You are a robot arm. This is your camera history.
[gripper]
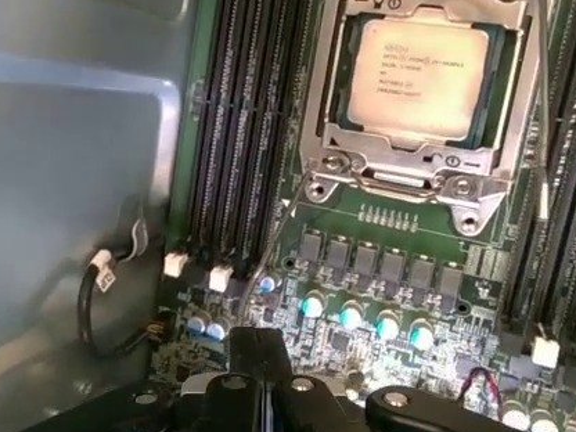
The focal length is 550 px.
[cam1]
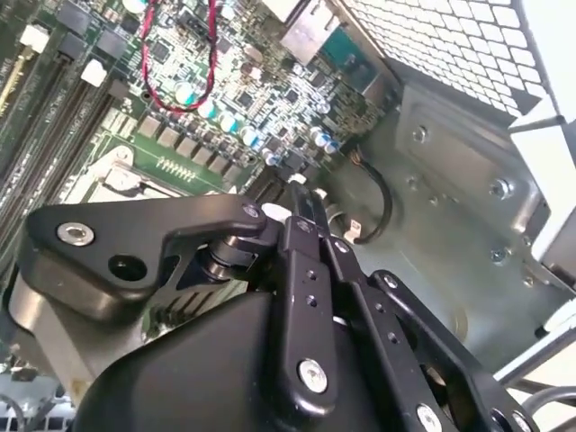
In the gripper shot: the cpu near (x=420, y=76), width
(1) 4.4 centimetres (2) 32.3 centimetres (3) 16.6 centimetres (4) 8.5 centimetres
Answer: 1
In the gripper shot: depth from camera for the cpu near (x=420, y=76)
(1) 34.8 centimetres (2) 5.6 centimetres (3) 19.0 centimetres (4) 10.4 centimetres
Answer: 3
